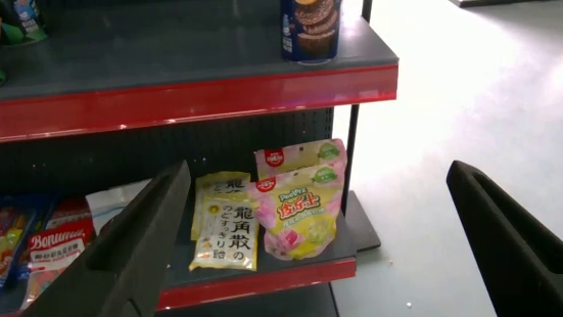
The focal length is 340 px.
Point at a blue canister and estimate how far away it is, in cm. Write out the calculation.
Position in the image: (311, 15)
Edges: (282, 30), (338, 30)
Apparent span = 338 - 282 = 56 px
Actual span ≈ 6.2 cm
Distance from the camera = focal length * actual span / apparent span = 340 * 6.2 / 56 = 37.6 cm
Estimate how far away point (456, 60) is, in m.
2.50
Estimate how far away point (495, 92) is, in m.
2.22
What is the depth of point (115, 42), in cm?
44.9
